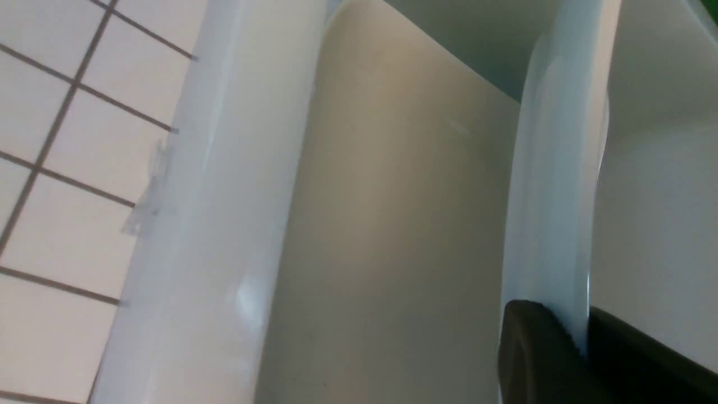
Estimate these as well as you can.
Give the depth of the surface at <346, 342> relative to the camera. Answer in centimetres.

22.5

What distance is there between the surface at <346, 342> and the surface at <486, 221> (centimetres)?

12.4

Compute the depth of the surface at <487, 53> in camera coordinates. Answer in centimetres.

32.3

